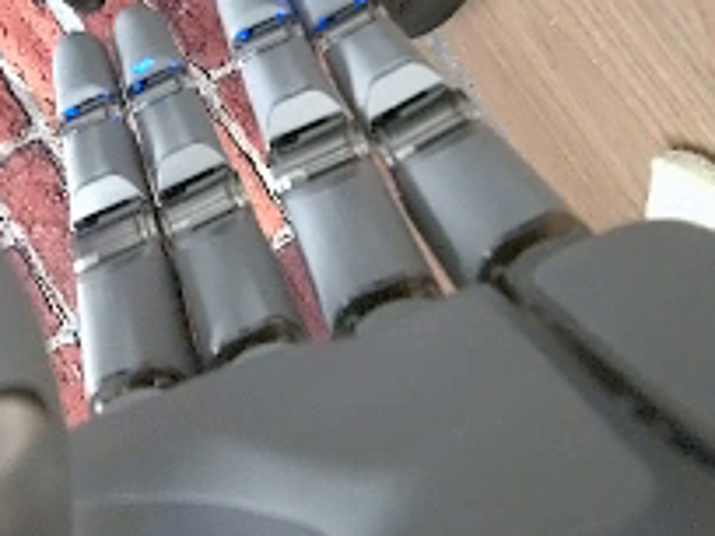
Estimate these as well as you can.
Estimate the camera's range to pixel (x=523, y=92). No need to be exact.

15in.

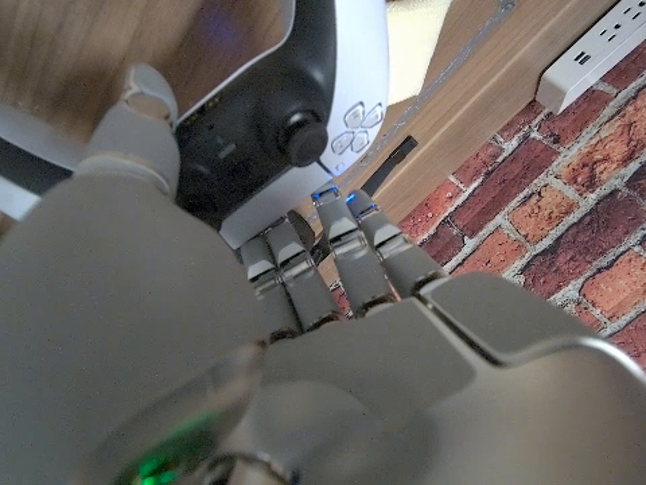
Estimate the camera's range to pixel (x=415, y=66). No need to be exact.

11in.

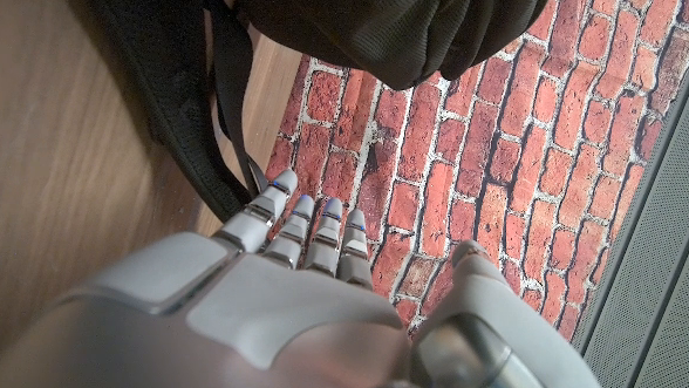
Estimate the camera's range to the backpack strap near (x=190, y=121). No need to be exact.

7in.

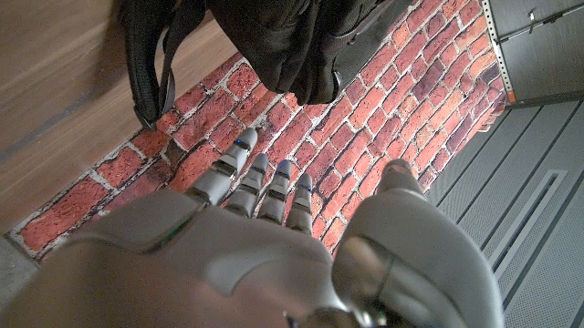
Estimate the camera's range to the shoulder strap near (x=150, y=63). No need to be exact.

10in.

